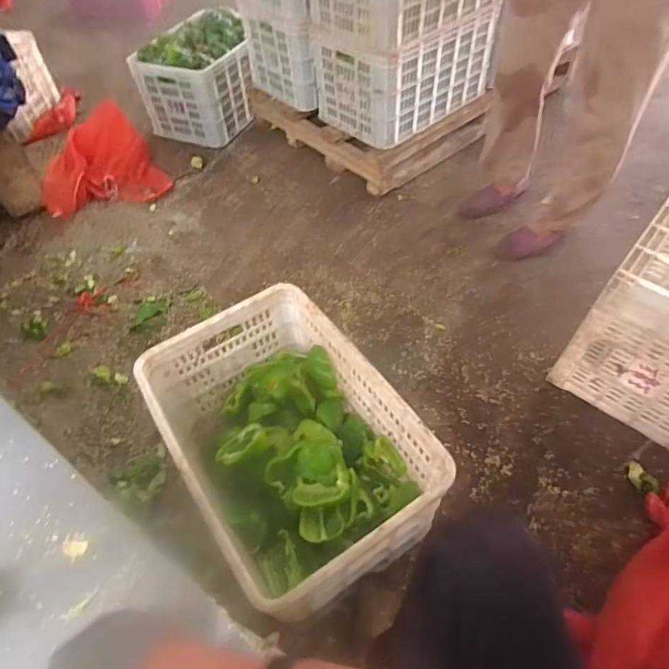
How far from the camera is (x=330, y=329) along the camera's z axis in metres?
0.893

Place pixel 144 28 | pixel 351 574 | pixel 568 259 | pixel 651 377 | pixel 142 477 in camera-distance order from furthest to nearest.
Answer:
pixel 144 28, pixel 568 259, pixel 142 477, pixel 651 377, pixel 351 574

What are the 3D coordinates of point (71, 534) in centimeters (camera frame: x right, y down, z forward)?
(-33.2, 25.3, 59.4)

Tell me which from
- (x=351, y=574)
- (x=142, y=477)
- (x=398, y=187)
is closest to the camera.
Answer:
(x=351, y=574)

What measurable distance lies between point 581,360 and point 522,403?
16.3 cm

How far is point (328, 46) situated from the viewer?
1360 mm

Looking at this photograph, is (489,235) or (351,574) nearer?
(351,574)

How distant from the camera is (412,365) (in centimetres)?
113.2

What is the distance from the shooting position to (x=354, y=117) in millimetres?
1453

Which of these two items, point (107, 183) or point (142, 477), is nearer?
point (142, 477)

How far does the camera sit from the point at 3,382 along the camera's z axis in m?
1.171

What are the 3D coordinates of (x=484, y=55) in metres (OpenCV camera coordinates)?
(0.466, -0.867, 1.461)

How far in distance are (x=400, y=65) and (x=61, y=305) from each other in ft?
3.754

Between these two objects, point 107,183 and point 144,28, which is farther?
point 144,28

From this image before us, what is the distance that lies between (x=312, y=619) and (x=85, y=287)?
1.070m

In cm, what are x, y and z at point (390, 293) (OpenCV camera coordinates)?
(15.2, -11.2, 127.9)

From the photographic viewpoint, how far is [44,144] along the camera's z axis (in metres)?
1.815

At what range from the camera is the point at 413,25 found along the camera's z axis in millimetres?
1226

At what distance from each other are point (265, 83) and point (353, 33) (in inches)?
19.56

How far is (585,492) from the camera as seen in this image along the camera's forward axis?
3.121ft

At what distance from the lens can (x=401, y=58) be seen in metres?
1.263

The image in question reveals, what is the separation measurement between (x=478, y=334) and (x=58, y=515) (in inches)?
37.93

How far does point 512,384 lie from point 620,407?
219 mm
